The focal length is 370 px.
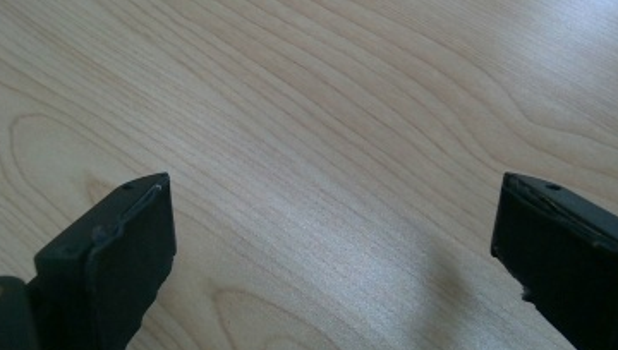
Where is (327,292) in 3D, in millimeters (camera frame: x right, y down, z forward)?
(5, 35, 111)

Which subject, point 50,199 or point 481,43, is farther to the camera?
point 481,43

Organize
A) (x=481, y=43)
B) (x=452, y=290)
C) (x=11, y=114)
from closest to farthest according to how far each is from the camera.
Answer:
1. (x=452, y=290)
2. (x=11, y=114)
3. (x=481, y=43)

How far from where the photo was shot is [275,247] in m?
0.116

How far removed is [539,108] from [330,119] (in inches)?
3.24

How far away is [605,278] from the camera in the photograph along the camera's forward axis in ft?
0.206

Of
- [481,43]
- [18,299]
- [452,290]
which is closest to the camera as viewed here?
[18,299]

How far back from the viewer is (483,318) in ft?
0.360

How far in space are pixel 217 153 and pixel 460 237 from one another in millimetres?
86

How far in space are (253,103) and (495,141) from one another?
0.298 ft

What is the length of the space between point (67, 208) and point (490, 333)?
0.135 m

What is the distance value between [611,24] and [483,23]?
0.194 ft

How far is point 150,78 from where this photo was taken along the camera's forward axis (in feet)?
0.474

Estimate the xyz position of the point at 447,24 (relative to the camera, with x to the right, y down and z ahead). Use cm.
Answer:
(6.1, -6.7, 16.5)

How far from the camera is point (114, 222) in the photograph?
2.65 inches

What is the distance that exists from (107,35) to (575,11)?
0.691 ft

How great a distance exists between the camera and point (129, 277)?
70 millimetres

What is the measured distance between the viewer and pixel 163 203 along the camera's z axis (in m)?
0.083

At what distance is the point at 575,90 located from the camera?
151 millimetres

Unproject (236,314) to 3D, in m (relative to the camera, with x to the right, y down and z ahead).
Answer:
(-0.021, 0.040, 0.107)

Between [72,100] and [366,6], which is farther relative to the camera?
[366,6]

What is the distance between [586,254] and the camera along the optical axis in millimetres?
66

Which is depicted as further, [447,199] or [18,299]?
[447,199]
